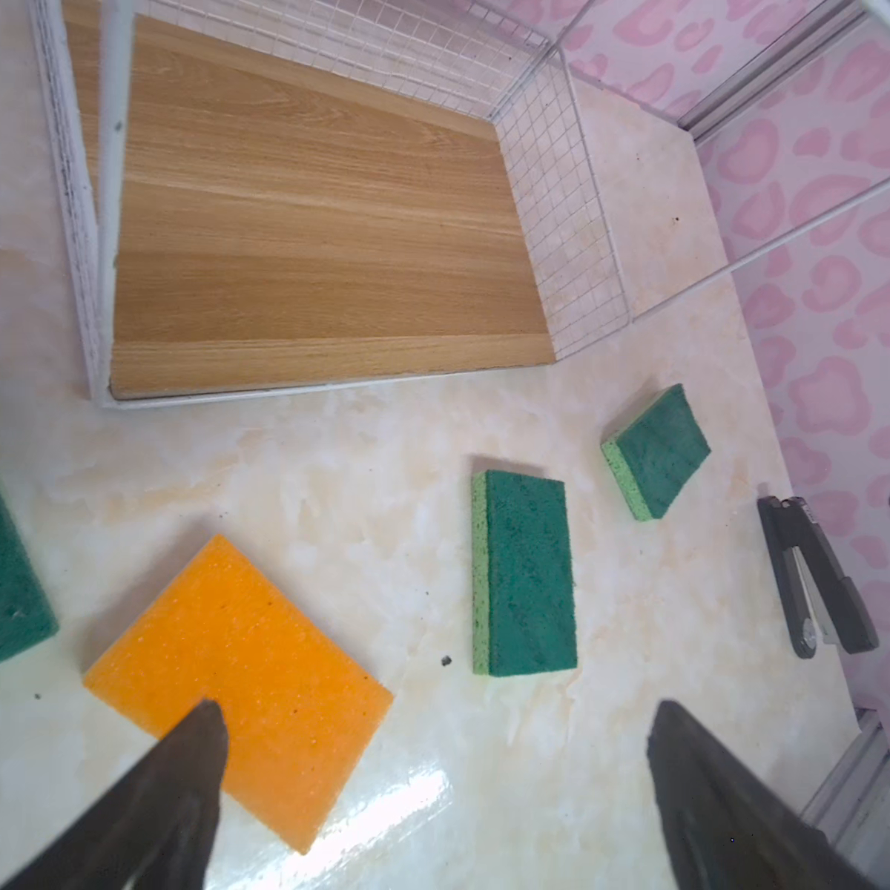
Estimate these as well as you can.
**When painting this scene from back to front, would the central yellow sponge near (222, 641) be painted before the dark green sponge near (657, 452)?**
No.

**Which way, left or right, should a helper shove the dark green sponge near (657, 452), as seen by the camera, so the gap between it and the gripper shrinks?**
Left.

**Which side, left or right, should the arm veer to deliberately nudge the dark green sponge near (657, 452)?**
Right.

**To slide the central yellow sponge near (222, 641) to the nearest side edge of the photo, which way should it move, right or left?**
Left.

